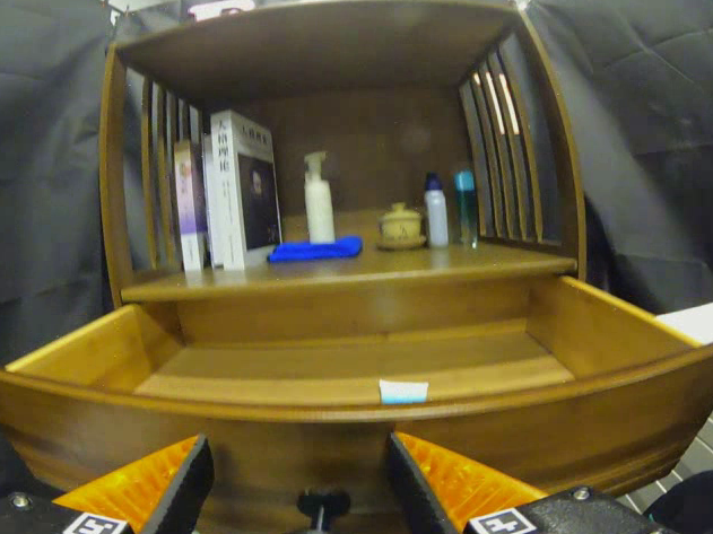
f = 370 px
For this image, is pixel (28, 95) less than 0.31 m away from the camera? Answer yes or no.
no
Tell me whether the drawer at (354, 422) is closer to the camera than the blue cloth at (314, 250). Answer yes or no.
yes
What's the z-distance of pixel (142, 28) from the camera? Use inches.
40 in
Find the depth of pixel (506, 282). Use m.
0.44 m
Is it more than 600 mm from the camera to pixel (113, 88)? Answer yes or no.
no
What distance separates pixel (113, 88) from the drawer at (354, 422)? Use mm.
490 mm
